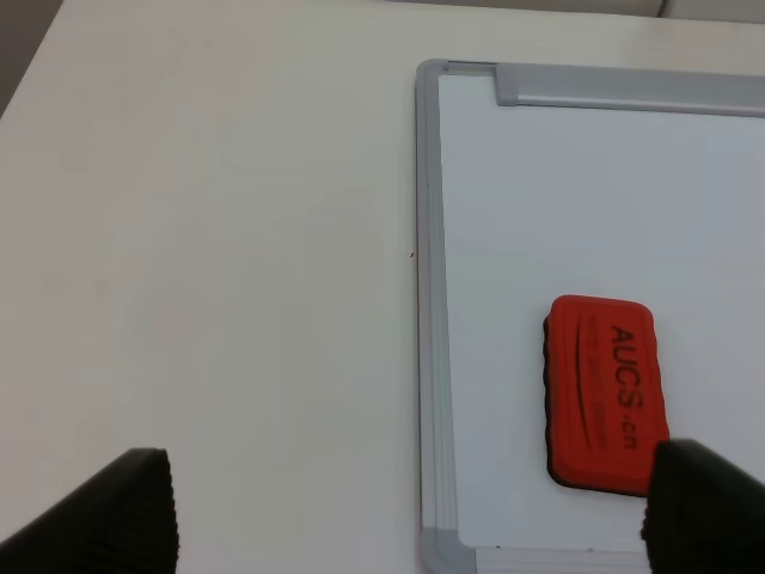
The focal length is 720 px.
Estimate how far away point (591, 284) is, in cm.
45.1
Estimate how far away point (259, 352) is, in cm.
40.9
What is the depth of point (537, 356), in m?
0.416
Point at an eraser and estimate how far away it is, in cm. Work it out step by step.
Pixel: (600, 388)
Edge pixels: (546, 397), (663, 395)
Apparent span = √((663 - 546)² + (397 - 395)²) = 117 px
Physical span ≈ 6.1 cm
Distance from the camera = focal length · physical span / apparent span = 720 · 6.1 / 117 = 37.5 cm
